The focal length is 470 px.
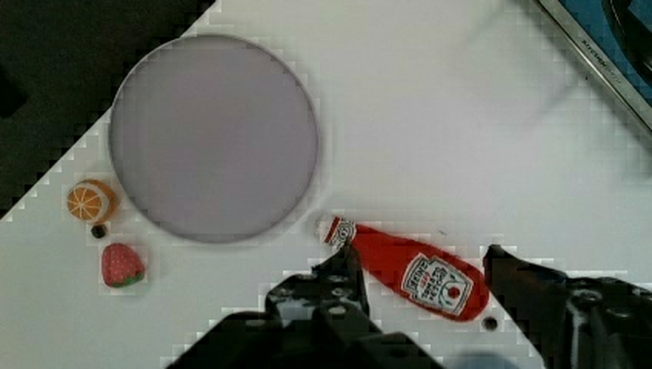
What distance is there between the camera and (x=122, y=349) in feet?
1.846

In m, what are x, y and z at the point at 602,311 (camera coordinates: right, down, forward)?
(0.065, 0.031, 0.115)

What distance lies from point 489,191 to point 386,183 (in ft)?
0.407

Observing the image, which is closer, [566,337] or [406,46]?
[566,337]

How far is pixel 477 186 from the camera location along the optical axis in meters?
0.570

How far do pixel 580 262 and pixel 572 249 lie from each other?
0.68 inches

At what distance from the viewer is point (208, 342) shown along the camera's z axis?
3.85 inches

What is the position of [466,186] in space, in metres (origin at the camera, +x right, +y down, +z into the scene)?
(0.162, 0.006, 0.570)

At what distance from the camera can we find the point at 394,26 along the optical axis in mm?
572

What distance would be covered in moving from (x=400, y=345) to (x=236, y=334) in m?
0.035

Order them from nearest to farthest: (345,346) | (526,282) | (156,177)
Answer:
(345,346), (526,282), (156,177)

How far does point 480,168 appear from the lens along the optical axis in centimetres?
57.1

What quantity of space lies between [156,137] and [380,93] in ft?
0.869

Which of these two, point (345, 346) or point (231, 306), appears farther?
point (231, 306)

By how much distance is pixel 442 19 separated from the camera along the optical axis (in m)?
0.575

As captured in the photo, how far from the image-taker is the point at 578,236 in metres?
0.572

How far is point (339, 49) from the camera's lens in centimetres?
57.0
